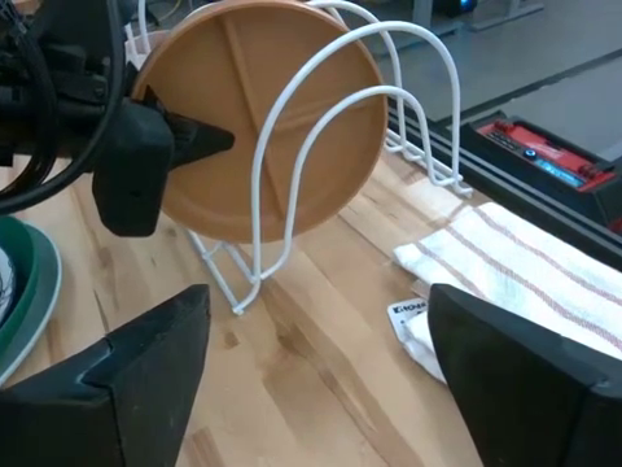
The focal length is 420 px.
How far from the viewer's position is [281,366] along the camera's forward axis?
0.299 meters

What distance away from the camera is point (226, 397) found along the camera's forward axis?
28.4 cm

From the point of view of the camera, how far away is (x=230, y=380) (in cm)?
29.4

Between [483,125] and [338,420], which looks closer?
[338,420]

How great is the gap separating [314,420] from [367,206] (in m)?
0.214

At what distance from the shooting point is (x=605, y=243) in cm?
33.4

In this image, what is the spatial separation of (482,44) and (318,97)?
2957 millimetres

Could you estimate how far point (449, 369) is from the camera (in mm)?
98

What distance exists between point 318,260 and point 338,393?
123 mm

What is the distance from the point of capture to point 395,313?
32.4cm

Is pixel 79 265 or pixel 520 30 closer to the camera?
pixel 79 265

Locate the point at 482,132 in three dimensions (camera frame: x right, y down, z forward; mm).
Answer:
(521, -306, 1302)

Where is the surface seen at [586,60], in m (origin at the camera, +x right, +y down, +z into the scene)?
(1.591, -1.001, 2.481)

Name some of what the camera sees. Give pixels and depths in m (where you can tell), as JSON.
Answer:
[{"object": "white rack", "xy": [294, 191], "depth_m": 0.315}, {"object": "small brown plate", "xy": [315, 84]}]

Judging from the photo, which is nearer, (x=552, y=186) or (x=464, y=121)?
(x=552, y=186)

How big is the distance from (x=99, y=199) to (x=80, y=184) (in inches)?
13.06

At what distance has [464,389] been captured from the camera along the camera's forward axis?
0.299 ft

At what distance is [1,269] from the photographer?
1.128 ft
